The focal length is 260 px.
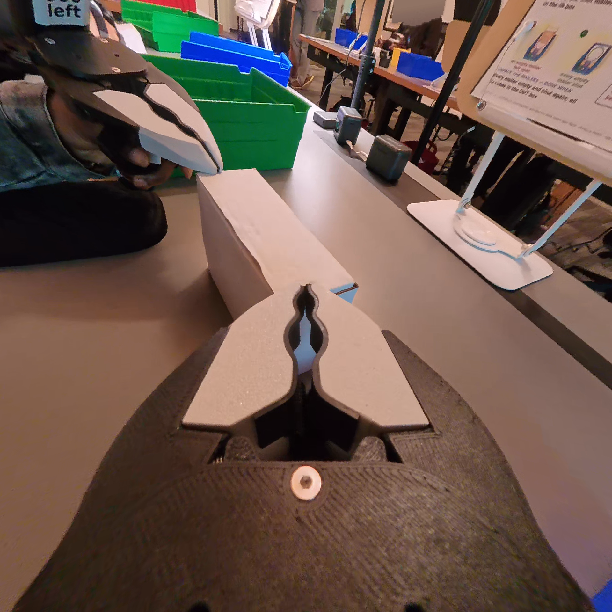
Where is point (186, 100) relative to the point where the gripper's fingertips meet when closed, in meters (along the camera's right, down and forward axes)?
(-0.103, -0.170, 0.078)

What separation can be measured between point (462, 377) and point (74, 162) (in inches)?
17.55

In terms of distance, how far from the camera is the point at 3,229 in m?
0.239

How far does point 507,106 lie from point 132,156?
0.460 metres

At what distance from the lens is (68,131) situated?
0.235 m

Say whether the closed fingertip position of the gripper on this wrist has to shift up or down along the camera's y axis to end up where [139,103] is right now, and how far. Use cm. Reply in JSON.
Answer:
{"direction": "up", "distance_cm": 15.0}

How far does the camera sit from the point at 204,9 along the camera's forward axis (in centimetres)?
491.5

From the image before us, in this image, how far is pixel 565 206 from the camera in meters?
1.932

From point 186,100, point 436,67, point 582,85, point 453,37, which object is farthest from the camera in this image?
point 436,67

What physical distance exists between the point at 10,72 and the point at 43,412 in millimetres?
852

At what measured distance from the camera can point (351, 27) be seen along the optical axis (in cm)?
295.3

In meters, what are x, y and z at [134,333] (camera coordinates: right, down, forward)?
(-0.148, 0.024, 0.222)

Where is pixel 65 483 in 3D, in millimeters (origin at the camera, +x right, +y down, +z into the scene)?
(-144, 106, 154)

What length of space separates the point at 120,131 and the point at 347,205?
325 mm

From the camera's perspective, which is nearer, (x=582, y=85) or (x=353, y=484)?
(x=353, y=484)

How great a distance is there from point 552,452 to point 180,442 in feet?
1.027

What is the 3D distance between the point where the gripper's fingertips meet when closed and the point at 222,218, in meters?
0.088

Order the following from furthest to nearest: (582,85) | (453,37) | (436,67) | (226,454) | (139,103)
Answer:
(436,67)
(453,37)
(582,85)
(139,103)
(226,454)

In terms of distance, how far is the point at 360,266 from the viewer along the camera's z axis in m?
0.340

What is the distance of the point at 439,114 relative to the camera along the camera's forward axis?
1.330 m

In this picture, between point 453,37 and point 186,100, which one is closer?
point 186,100

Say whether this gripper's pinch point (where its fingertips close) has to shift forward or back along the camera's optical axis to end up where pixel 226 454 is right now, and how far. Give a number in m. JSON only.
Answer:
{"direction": "back", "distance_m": 0.086}

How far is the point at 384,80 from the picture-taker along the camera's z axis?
195.7cm

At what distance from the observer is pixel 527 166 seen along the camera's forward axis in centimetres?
158.1

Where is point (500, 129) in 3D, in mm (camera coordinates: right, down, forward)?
(269, -244, 355)

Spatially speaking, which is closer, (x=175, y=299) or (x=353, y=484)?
(x=353, y=484)

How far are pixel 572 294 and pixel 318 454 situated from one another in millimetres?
472
